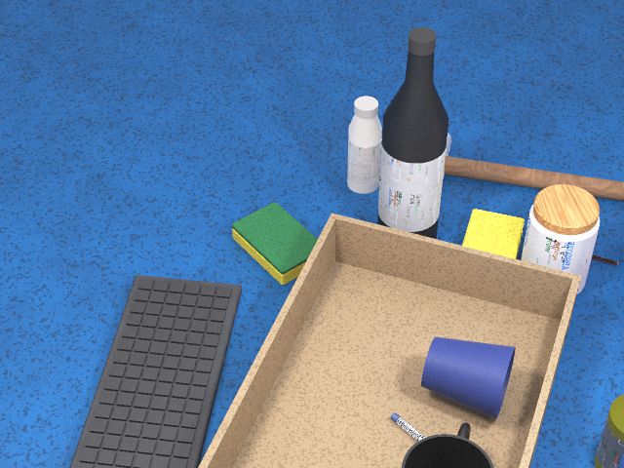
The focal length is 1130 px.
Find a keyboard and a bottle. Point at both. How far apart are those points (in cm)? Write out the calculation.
Keyboard: pixel (160, 376), depth ≈ 124.8 cm
Bottle: pixel (413, 145), depth ≈ 128.5 cm
Offset in the image plane ≈ 38.4 cm
Depth offset = 128.5 − 124.8 = 3.7 cm
Total distance = √(offset in the image plane² + depth offset²) = √(38.4² + 3.7²) = 38.6 cm
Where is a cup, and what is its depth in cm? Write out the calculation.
Position in the image: (469, 372)
Edges: (425, 361), (507, 383)
Span in the image = √((507 − 425)² + (383 − 361)²) = 85 px
Actual span ≈ 9.0 cm
Distance from the camera = focal length × actual span ÷ span in the image = 1130 × 9.0 ÷ 85 = 119.6 cm
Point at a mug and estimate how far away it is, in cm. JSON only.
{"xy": [448, 451], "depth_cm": 113.3}
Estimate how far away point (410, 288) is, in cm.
136.3
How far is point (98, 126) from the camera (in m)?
1.592
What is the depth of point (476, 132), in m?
1.582
